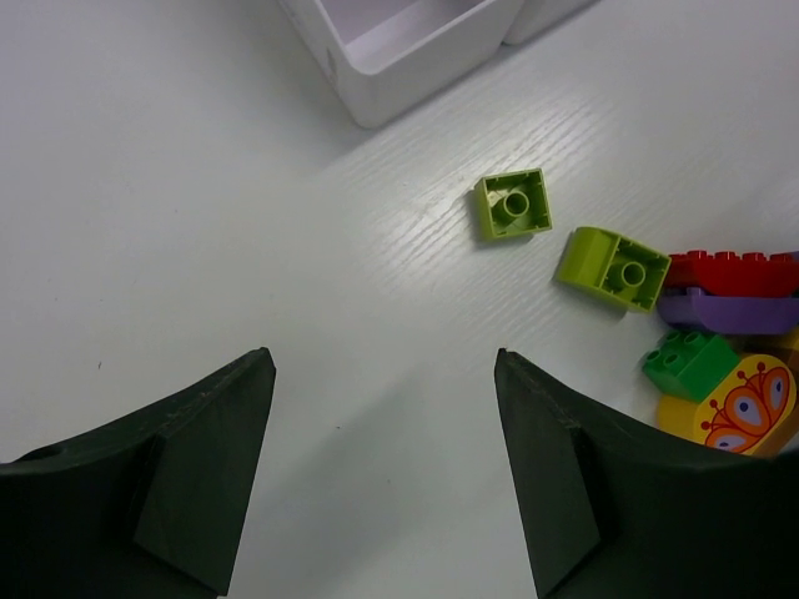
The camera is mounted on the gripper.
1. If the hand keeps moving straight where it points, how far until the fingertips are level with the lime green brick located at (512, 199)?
0.12 meters
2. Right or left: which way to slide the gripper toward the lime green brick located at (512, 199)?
right
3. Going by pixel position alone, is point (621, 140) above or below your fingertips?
above
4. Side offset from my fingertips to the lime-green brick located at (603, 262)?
right 0.11 meters
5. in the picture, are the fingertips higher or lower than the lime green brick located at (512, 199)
lower
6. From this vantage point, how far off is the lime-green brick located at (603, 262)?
0.25 meters
